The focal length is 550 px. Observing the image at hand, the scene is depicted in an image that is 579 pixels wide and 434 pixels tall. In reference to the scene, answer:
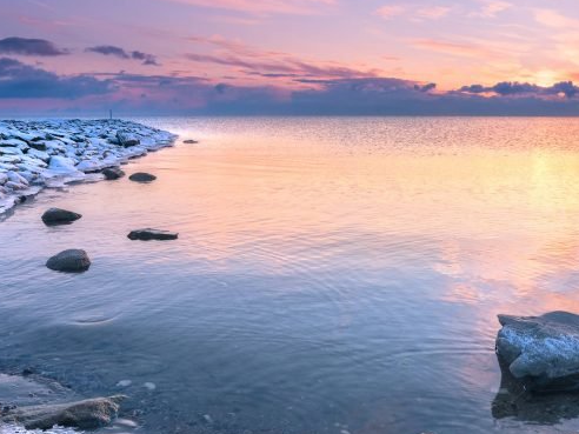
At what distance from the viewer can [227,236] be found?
1928 centimetres

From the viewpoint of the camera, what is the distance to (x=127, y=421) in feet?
24.3

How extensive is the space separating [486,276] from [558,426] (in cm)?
744

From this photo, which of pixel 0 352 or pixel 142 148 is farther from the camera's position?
pixel 142 148

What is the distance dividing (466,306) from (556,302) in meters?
2.28

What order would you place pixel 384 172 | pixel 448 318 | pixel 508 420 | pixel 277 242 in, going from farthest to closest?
pixel 384 172
pixel 277 242
pixel 448 318
pixel 508 420

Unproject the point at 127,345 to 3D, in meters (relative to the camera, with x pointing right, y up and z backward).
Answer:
(-2.89, -2.30, -10.03)

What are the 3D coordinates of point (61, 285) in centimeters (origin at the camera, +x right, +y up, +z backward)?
(-544, -163, -1340)

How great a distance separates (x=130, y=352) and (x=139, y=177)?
88.7 feet

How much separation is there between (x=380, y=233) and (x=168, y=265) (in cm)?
808

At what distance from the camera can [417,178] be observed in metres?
38.6

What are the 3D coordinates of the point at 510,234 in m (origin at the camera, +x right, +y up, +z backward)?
(8.14, -0.65, -20.21)

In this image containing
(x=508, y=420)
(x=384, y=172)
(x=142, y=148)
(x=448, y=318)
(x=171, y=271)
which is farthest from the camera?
(x=142, y=148)

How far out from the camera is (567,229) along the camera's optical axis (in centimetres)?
2093

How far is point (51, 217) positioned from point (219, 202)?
7994mm

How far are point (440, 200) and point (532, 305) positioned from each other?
639 inches

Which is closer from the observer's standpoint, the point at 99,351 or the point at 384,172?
the point at 99,351

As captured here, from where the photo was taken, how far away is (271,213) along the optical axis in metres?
23.9

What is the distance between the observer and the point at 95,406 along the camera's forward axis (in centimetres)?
737

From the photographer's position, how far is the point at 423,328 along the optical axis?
10.9 m

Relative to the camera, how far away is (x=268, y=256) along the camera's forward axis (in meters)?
16.5

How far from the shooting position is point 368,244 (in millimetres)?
18238

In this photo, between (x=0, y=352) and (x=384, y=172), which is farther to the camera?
(x=384, y=172)
